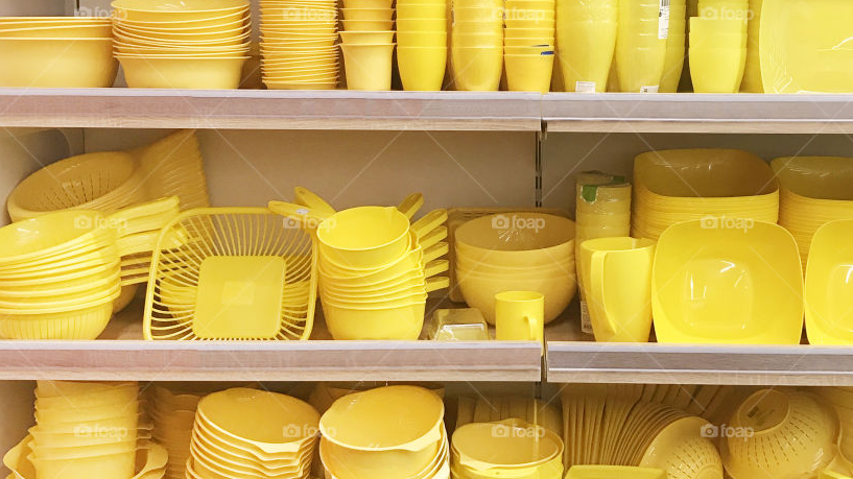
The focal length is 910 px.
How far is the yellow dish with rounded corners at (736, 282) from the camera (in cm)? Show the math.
Edges: (651, 282), (803, 282)
Actual size ≈ 31.8 cm
Size in pixels = 803 - 651 = 152 px
Depth = focal length * actual size / size in pixels = 910 * 31.8 / 152 = 190.4 cm
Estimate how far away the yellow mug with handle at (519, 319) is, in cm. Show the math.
Edges: (519, 290), (519, 341)
Actual size ≈ 10.0 cm
Size in pixels = 341 - 290 = 51 px
Depth = focal length * actual size / size in pixels = 910 * 10.0 / 51 = 178.4 cm
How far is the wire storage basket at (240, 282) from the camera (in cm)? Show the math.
Edges: (149, 274), (317, 274)
Actual size ≈ 35.4 cm
Size in pixels = 317 - 149 = 168 px
Depth = focal length * actual size / size in pixels = 910 * 35.4 / 168 = 191.8 cm
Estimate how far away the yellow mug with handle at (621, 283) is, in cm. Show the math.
Edges: (617, 237), (617, 342)
Actual size ≈ 20.3 cm
Size in pixels = 342 - 237 = 105 px
Depth = focal length * actual size / size in pixels = 910 * 20.3 / 105 = 175.9 cm
